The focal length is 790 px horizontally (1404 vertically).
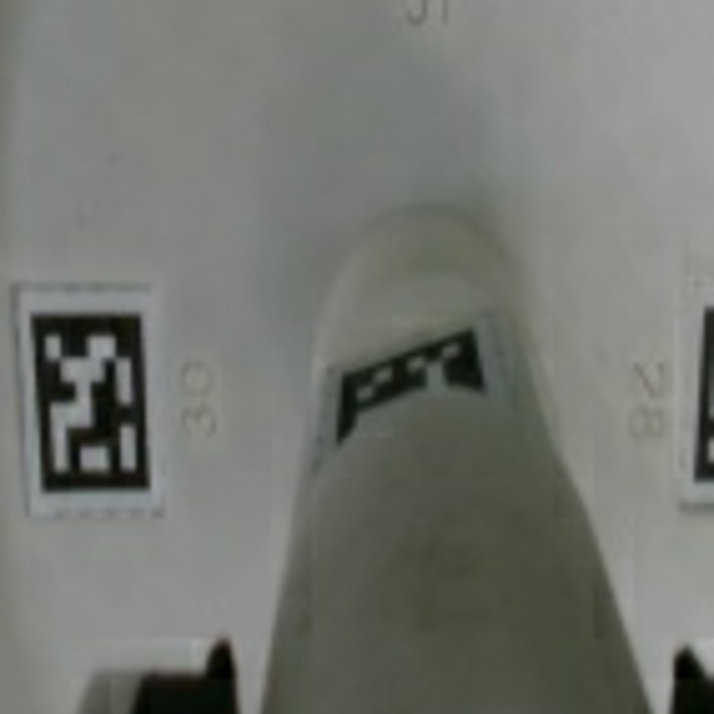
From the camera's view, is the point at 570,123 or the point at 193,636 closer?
the point at 570,123

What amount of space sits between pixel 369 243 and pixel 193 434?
0.040 m

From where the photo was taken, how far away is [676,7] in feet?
0.448

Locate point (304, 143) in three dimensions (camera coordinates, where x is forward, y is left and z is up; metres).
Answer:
(0.143, 0.010, 0.022)

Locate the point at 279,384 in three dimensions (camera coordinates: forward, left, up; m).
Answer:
(0.152, 0.015, -0.003)

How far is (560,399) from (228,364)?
0.063 metres

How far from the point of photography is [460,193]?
0.144 metres

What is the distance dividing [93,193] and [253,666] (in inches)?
2.38

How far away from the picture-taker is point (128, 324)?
0.150m

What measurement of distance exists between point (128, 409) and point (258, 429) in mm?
25

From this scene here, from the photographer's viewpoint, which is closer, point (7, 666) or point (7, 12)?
point (7, 12)

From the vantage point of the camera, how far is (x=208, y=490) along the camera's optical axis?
15.6 cm

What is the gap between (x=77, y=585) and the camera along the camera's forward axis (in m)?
0.160

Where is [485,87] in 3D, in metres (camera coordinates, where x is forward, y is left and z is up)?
(0.140, -0.023, 0.027)

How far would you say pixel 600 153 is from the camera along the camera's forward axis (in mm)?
142

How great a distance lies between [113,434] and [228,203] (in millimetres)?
34

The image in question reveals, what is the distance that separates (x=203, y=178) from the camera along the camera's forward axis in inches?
5.71

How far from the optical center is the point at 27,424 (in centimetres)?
15.4

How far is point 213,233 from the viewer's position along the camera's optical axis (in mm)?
147

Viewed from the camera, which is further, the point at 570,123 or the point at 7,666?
the point at 7,666
